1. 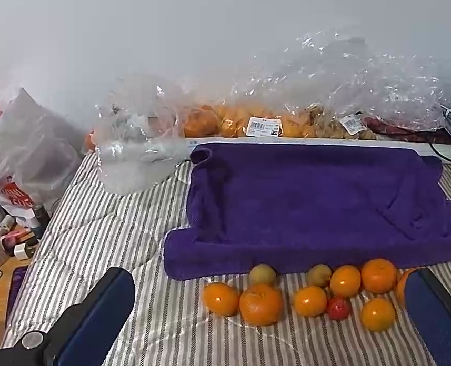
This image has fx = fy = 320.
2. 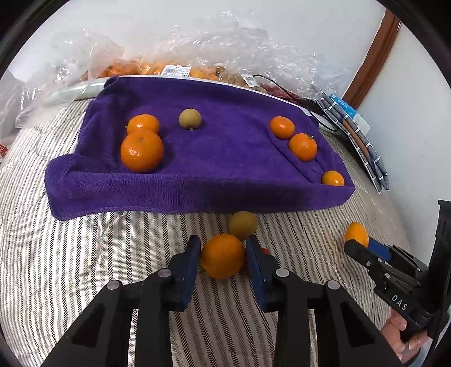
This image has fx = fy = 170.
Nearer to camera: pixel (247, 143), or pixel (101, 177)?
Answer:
Pixel (101, 177).
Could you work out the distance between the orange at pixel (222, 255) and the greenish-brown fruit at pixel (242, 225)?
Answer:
3.5 cm.
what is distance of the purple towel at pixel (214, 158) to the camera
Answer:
18.7 cm.
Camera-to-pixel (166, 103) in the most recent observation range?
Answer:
22.6 cm.
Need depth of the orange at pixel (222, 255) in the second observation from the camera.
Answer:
10.9 cm.
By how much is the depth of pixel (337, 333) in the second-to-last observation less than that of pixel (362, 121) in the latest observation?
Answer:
6.0 cm.
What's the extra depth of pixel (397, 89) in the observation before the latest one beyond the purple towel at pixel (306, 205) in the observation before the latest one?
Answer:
12.6 cm.
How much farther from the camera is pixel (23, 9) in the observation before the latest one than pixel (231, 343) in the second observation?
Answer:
41.0 cm.
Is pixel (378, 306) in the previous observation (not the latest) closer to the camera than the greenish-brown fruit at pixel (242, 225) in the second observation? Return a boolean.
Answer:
False
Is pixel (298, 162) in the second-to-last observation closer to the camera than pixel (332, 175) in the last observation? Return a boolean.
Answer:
False
